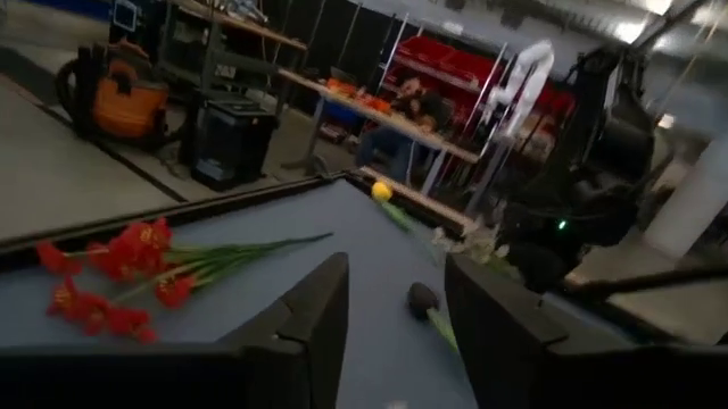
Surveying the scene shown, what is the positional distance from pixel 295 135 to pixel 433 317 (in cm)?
418.9

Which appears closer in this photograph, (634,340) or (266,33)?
(634,340)

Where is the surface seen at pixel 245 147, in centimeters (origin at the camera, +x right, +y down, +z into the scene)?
(-82.6, -41.5, 250.5)

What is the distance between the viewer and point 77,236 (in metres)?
0.33

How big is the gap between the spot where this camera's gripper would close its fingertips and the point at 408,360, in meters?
0.29

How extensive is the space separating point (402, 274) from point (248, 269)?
0.22 meters

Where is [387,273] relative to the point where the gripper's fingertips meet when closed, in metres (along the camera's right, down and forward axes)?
(0.019, 0.071, 0.402)

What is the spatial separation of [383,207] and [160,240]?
18.16 inches

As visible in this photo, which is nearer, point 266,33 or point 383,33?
point 266,33

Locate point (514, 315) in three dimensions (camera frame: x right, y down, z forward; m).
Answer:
(0.027, 0.020, 0.068)

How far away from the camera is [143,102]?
248.4 centimetres

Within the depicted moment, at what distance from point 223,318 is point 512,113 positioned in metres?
2.64

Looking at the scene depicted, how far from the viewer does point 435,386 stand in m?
0.35

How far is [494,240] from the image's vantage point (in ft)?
2.40

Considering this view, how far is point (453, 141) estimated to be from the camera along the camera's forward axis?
2.93 metres

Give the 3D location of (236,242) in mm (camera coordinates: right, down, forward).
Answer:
(-158, 42, 445)

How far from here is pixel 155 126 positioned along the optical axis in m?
2.63

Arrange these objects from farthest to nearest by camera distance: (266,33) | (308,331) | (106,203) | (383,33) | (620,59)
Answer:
1. (383,33)
2. (266,33)
3. (106,203)
4. (620,59)
5. (308,331)

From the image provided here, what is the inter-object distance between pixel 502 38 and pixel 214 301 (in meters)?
4.86

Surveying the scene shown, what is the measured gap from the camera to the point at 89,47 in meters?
2.38

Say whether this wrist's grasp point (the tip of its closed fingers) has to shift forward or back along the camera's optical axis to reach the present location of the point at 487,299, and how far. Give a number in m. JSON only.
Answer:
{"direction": "back", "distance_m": 0.033}

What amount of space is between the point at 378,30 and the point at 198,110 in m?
2.76

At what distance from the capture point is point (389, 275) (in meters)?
0.51

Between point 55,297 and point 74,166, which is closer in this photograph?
point 55,297

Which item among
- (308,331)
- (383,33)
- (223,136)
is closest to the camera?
(308,331)

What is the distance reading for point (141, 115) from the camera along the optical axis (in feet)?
8.22

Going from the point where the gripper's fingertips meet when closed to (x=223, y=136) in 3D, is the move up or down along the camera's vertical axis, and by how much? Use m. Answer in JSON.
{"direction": "up", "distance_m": 0.484}
